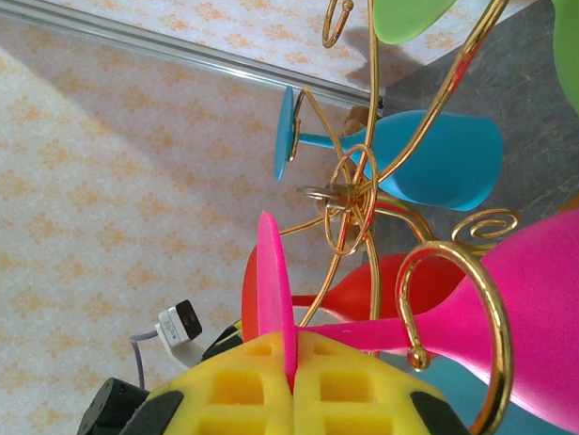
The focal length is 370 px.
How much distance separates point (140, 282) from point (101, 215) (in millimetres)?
157

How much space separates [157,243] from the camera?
0.769 meters

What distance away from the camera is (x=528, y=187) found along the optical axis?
0.444 metres

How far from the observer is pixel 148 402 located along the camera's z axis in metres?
0.062

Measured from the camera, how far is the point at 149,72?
75.8cm

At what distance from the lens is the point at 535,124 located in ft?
1.463

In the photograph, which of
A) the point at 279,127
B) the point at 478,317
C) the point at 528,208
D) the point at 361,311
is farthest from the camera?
the point at 528,208

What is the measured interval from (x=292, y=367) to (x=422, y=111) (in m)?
0.273

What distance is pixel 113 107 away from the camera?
741 millimetres

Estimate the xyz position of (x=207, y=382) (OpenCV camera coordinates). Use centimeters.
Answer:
(-1.5, 3.0, 6.7)

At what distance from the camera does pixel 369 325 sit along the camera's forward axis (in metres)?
0.112

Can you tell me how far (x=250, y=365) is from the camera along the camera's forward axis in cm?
7.3

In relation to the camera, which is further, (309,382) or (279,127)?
(279,127)

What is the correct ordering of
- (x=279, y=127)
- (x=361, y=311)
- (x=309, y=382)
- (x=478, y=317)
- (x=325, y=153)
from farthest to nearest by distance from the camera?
1. (x=325, y=153)
2. (x=279, y=127)
3. (x=361, y=311)
4. (x=478, y=317)
5. (x=309, y=382)

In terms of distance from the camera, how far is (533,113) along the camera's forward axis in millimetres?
451

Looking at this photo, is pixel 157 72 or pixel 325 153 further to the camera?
pixel 325 153

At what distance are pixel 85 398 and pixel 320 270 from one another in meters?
0.551

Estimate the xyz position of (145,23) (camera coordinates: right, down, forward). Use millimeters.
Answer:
(-277, -373, 699)

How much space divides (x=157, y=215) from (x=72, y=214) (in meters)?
0.157

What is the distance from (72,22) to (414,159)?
28.80 inches

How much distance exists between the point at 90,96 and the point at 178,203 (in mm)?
270

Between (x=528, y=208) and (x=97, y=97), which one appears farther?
(x=97, y=97)

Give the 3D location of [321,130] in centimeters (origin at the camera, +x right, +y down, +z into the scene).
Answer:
(7.7, -20.7, 86.9)
